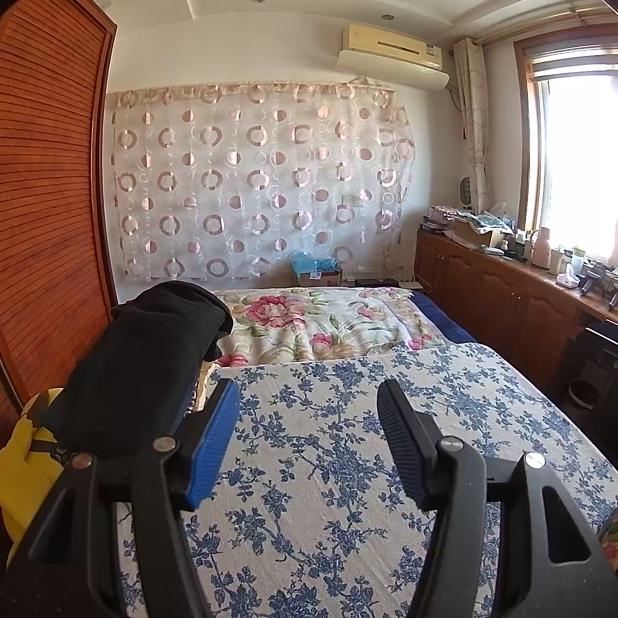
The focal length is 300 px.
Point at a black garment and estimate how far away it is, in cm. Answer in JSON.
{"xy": [121, 399], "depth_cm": 26.3}
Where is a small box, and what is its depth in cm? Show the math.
Position in the image: (327, 278)
Endpoints: (295, 279), (341, 278)
Size in pixels = sqrt((341 - 295)^2 + (279 - 278)^2) = 46 px
Actual size: about 30.7 cm
Distance from the camera = focal length * actual size / size in pixels = 300 * 30.7 / 46 = 200.2 cm
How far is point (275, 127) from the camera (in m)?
1.754
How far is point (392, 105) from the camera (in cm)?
179.8
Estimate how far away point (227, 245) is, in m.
2.029
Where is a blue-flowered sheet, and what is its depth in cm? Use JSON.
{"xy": [308, 526], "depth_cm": 24.1}
